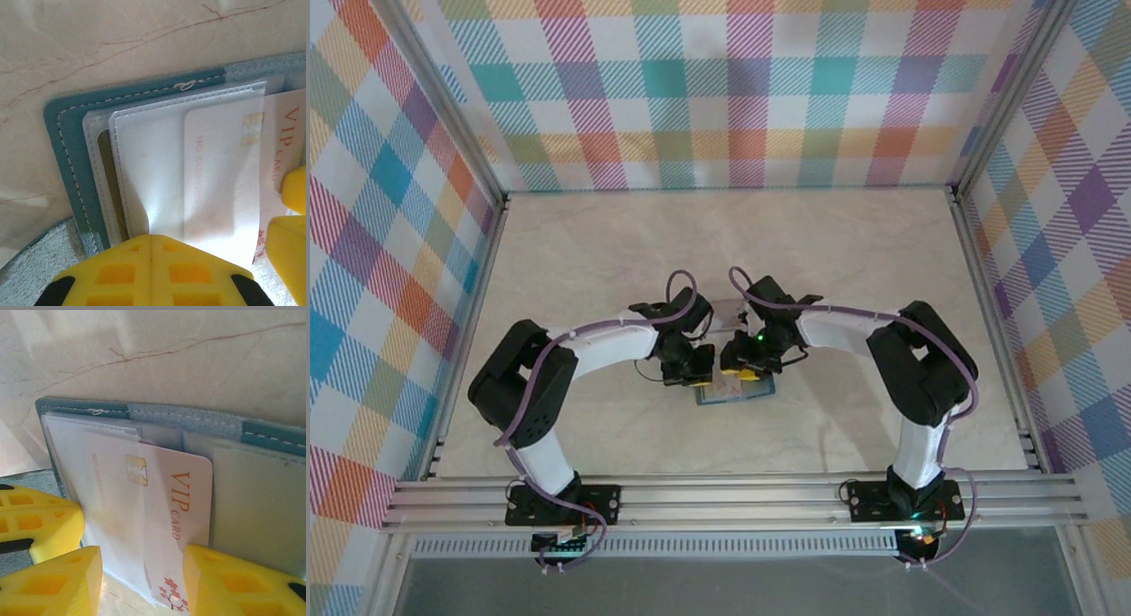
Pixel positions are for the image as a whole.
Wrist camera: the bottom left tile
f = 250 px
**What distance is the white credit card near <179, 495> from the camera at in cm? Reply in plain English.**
The scene depth at the white credit card near <179, 495> is 8.5 centimeters.

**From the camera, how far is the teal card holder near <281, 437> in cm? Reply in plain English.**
Measured from the camera, the teal card holder near <281, 437> is 6.3 centimeters away.

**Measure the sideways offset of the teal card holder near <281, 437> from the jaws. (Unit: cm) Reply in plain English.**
Centering the tool tip on the teal card holder near <281, 437> calls for a sideways translation of 3.5 centimeters to the right.

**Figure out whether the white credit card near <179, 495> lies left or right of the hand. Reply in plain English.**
The side of the gripper that the white credit card near <179, 495> is on is the right.

